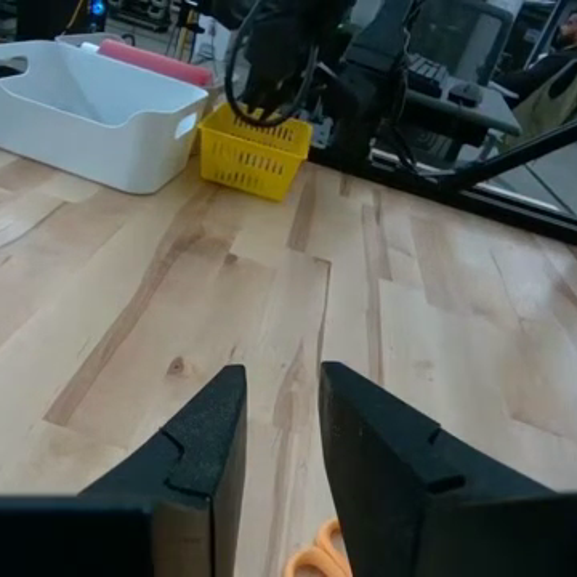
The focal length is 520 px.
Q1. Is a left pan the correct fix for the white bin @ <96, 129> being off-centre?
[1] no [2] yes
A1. 2

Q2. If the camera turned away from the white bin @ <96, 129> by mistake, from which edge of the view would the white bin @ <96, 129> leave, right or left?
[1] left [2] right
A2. 1

